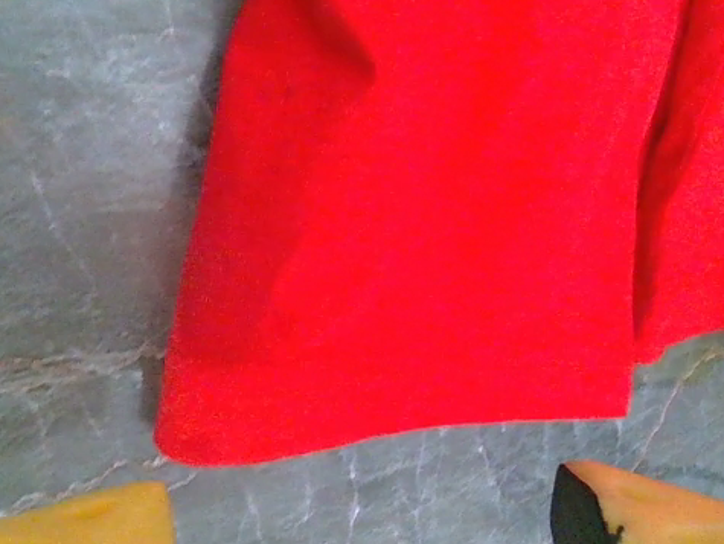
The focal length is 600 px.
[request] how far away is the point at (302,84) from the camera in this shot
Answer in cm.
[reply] 10.7
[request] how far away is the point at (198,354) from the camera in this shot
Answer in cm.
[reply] 11.0
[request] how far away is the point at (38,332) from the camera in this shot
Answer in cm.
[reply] 10.1
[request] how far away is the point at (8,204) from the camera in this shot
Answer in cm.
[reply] 9.4
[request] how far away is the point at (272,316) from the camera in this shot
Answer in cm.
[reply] 11.3
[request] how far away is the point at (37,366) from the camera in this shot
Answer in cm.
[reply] 10.2
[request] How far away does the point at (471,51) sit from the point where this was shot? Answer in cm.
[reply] 12.2
